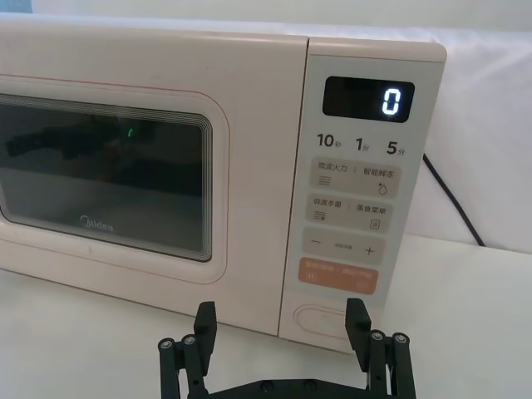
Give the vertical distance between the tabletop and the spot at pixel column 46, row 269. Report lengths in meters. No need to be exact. 0.02m
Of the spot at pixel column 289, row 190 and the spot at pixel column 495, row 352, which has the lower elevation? the spot at pixel column 495, row 352
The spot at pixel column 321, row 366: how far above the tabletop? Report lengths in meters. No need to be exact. 0.00m
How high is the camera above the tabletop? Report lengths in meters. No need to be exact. 0.24m
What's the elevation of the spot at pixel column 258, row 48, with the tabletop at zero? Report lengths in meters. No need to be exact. 0.24m
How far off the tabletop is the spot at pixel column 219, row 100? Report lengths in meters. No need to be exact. 0.21m
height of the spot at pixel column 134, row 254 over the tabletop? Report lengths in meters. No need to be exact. 0.07m
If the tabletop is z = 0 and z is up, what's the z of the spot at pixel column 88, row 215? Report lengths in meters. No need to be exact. 0.10m
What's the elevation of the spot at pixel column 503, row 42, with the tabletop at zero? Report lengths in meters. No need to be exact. 0.27m
